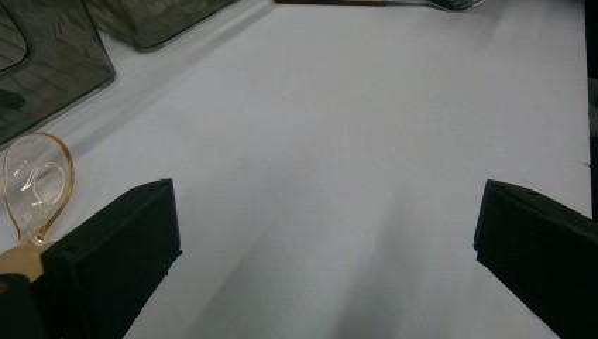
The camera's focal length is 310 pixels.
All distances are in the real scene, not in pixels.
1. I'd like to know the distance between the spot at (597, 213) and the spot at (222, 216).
Roughly 18.8 centimeters in a straight line.
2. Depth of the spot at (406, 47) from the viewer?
Depth: 23.3 centimeters.
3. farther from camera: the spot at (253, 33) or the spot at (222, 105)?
The spot at (253, 33) is further away.
